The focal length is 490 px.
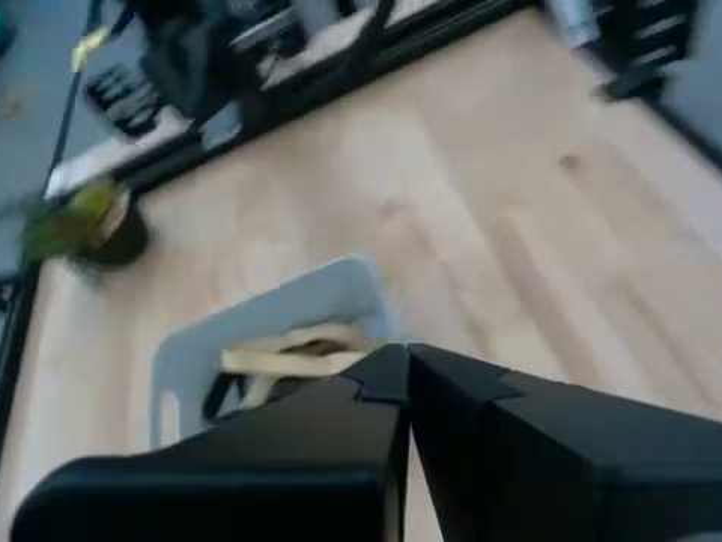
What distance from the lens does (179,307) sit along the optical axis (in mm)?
519

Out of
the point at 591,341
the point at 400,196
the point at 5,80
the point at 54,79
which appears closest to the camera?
the point at 591,341

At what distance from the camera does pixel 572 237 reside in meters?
0.41

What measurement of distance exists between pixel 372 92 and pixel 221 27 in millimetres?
269

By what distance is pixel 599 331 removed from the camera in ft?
1.17

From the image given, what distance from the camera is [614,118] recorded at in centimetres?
45.9

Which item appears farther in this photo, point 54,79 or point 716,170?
point 54,79

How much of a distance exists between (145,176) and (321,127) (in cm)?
25.3

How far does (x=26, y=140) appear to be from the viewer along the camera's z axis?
3045 mm

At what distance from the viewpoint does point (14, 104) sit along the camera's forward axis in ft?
11.27

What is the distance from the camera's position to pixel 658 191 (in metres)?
0.40

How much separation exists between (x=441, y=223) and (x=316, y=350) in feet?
0.56

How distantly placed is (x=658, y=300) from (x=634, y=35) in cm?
29.3

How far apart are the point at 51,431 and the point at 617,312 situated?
0.54 m

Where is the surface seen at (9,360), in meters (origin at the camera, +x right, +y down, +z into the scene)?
(-0.410, 0.105, 0.557)

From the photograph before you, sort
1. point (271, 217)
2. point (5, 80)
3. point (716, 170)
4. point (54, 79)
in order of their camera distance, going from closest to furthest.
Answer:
point (716, 170) < point (271, 217) < point (54, 79) < point (5, 80)

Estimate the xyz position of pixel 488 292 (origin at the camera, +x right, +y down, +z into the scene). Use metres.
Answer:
(0.105, 0.018, 0.404)

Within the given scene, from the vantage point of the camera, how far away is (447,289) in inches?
16.49

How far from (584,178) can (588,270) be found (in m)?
0.10

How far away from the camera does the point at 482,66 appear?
1.859ft

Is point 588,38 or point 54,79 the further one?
point 54,79

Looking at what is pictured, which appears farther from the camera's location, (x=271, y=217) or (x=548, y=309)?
(x=271, y=217)

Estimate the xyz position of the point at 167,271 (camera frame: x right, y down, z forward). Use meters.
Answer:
(-0.223, 0.001, 0.559)
